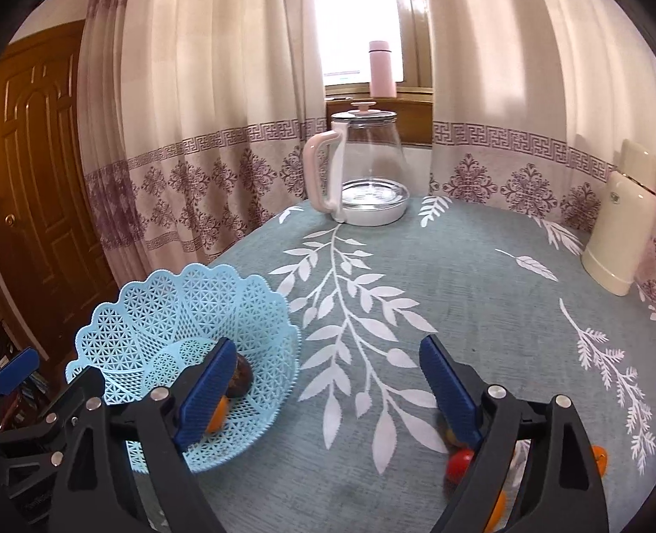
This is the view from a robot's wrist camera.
<question>What's the camera depth reading for the point at (341, 367) (centimeters)? Roughly is fine.</question>
<answer>About 22 cm from the camera.</answer>
<question>Along the viewing direction, how far away is the red fruit at (460, 463) (centimeters)? Roughly is fine.</question>
<answer>Depth: 12 cm.</answer>
<question>In terms of distance to the camera, which is greater: the point at (376, 351) or the point at (249, 397)?</question>
<answer>The point at (376, 351), it's more distant.</answer>
<question>Compare the depth of the point at (195, 190) and the point at (459, 225). Which is farther?</question>
<answer>The point at (195, 190) is more distant.</answer>
<question>Estimate the distance from the camera to the point at (143, 376). Give it in centimeters. Roughly is fine.</question>
<answer>I'd say 19 cm.</answer>
<question>So how far away from us is the point at (476, 69) in this picture (centimeters)? Roughly is fine.</question>
<answer>It's 37 cm away.</answer>
<question>Between the point at (376, 351) and the red fruit at (460, 463), how far is it (centimeters)? Roughly is fine.</question>
<answer>Around 13 cm.</answer>
